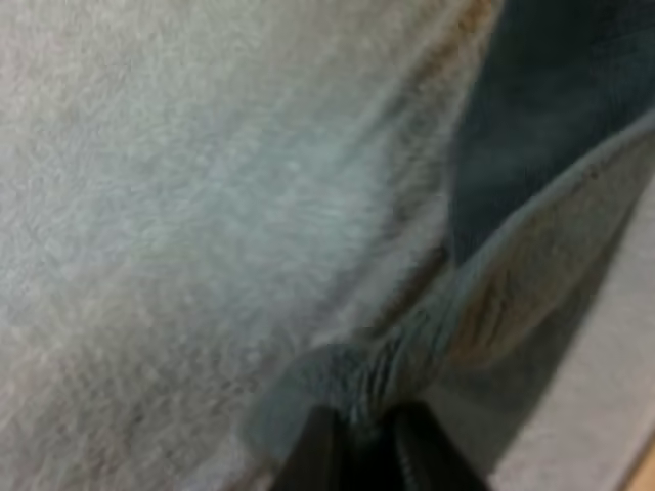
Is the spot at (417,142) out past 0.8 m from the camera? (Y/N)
N

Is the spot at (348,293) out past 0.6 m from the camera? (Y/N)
N

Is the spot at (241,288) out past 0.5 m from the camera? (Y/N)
N

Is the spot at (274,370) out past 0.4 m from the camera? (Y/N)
N

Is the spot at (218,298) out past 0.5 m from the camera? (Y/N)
N

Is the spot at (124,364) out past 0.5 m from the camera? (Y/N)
N

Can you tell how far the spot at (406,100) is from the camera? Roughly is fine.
0.35 m

